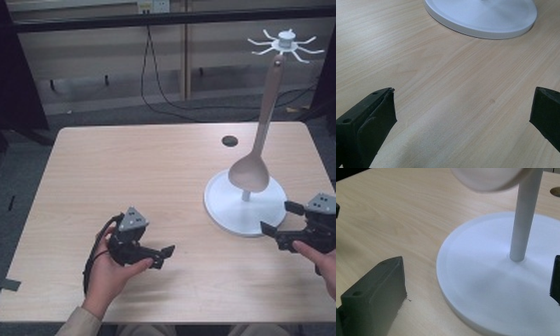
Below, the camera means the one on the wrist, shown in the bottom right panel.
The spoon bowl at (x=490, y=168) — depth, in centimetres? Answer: 15.0 centimetres.
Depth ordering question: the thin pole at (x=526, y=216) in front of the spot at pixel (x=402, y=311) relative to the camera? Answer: Yep.
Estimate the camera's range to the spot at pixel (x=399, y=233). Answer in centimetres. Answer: 32.4 centimetres.
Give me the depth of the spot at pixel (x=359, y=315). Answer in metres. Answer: 0.066 metres.
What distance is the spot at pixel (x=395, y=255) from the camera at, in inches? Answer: 11.2 inches.
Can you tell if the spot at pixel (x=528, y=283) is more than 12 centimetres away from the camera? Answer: Yep.
